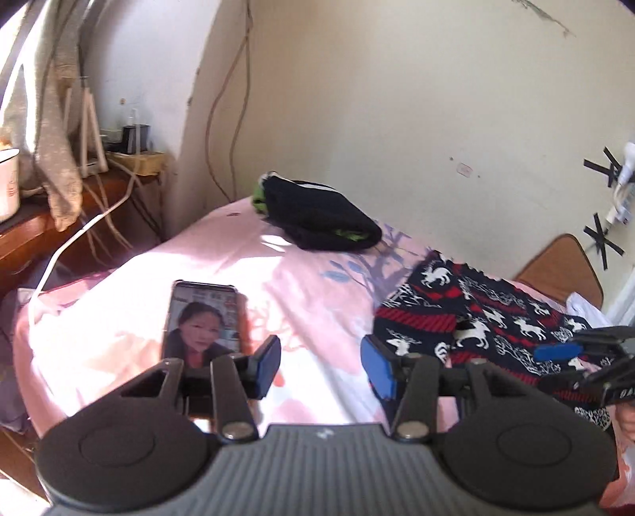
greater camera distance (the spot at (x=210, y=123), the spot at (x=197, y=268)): spot at (x=210, y=123)
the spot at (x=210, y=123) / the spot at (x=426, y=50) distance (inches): 20.4
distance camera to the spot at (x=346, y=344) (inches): 12.3
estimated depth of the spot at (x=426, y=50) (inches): 19.2
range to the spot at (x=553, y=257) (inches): 25.0
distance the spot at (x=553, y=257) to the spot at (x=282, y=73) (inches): 33.1
